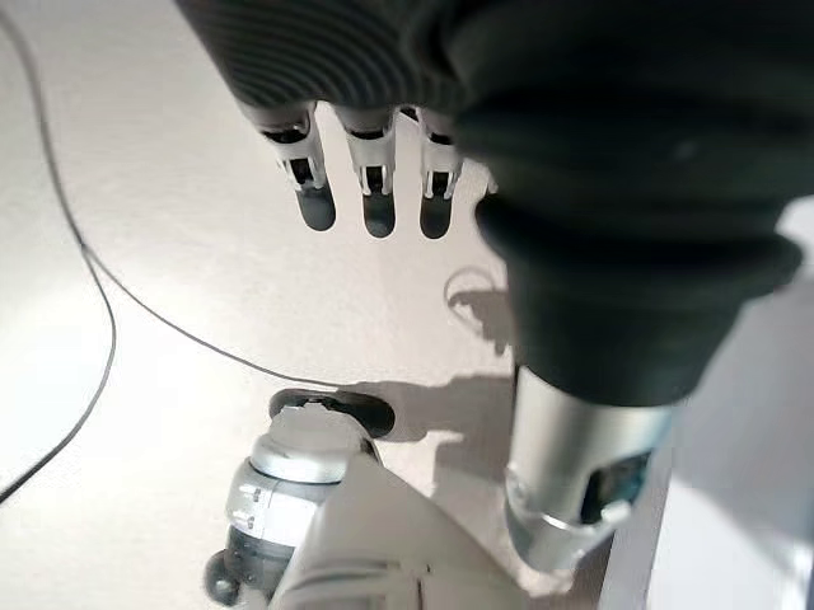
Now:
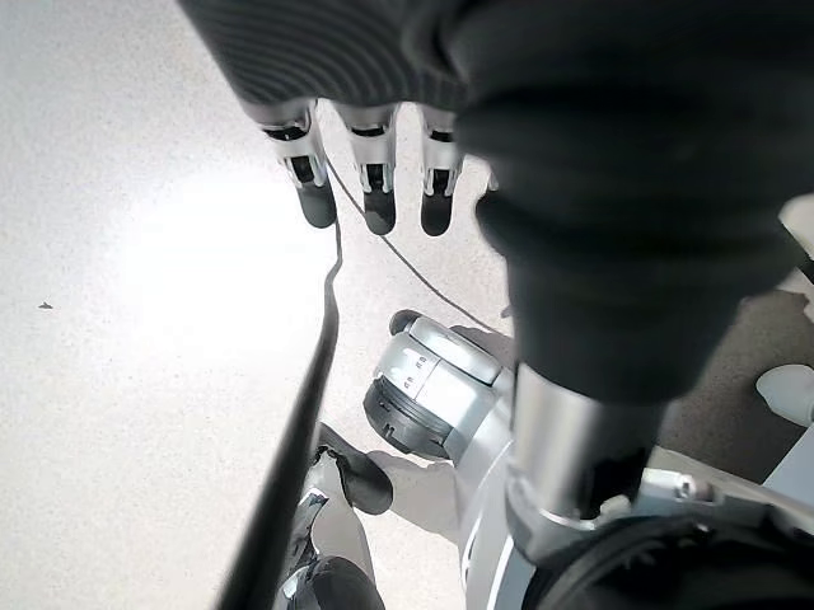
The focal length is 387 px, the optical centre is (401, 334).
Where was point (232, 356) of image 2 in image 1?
[89, 525]
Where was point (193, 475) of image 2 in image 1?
out of view
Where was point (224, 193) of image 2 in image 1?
[20, 345]
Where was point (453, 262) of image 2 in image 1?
[311, 330]
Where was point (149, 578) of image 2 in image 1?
out of view
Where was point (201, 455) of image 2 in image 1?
out of view
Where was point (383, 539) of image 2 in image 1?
out of view
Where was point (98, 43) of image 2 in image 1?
out of view
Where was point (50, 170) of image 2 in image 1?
out of view
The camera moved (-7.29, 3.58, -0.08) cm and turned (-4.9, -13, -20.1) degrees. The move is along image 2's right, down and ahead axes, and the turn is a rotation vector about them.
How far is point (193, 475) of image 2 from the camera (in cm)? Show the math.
Same point in image 1: out of view, so can't triangulate
Estimated depth ~ 63.9 cm
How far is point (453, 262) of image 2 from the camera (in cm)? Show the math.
Same point in image 1: (311, 330)
Lens distortion: small
Without the rotation = (311, 330) rotated by (4.9, 13, 20.1) degrees = (411, 283)
Parallax in x = 411 - 453 = -42 px
Pixels from centre = 411 - 401 = 10 px
Depth = (focal length * move right - pixels from centre * move ahead) / parallax = (387 * (-7.29) - 10 * (-0.08)) / (-42) = (-2821.23 - (-0.8)) / (-42) = -2820.43 / (-42) = 67.2 cm
